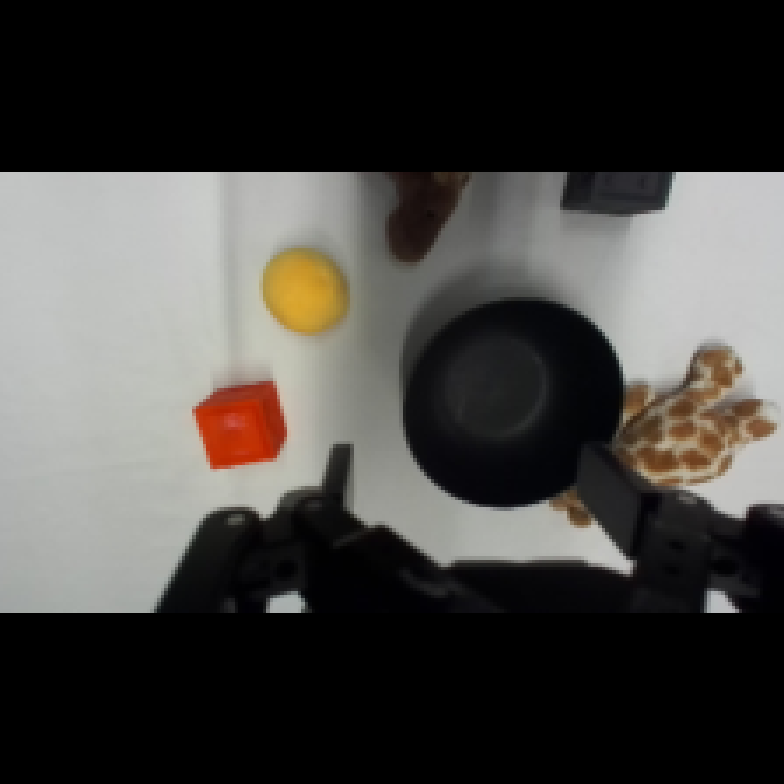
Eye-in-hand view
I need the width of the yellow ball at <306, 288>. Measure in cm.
I'd put it at 6.2 centimetres.

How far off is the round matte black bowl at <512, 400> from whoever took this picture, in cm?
About 39.2 centimetres.

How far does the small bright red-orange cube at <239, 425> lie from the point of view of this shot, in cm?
About 34.4 centimetres from the camera.

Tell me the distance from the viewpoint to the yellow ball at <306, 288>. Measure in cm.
Maybe 31.0 centimetres.

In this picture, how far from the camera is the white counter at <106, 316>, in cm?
I'd estimate 36.7 centimetres.

